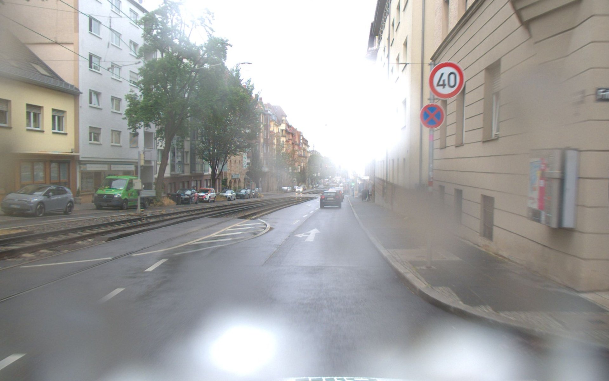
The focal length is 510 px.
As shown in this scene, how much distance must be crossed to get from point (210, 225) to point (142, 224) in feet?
11.5

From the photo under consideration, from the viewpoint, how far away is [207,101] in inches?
1625

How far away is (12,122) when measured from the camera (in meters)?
30.6

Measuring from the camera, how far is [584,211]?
6807 millimetres

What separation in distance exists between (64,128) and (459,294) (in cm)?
3612

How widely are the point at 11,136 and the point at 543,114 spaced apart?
30937 mm

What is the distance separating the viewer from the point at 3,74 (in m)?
29.2

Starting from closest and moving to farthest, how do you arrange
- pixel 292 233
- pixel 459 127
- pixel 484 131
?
pixel 484 131 < pixel 459 127 < pixel 292 233

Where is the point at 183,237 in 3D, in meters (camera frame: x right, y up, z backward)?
(-3.59, -1.35, -14.57)

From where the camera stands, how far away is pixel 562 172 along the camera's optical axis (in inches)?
270

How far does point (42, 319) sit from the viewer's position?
591 centimetres

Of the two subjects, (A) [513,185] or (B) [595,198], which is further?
(A) [513,185]

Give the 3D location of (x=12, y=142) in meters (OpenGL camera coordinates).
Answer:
(-17.68, 2.55, -30.48)

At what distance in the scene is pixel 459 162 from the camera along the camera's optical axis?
14.3 metres

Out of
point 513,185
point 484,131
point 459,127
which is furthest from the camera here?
point 459,127

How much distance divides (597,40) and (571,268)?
9.60ft

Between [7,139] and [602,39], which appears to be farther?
[7,139]

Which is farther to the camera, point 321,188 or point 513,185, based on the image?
point 321,188

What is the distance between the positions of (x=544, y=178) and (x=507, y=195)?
286 cm

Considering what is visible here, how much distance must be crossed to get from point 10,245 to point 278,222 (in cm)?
1022

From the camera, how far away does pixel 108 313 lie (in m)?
6.15

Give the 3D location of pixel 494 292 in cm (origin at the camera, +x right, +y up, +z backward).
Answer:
(240, -130, -663)

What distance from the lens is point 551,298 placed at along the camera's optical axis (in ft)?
20.8
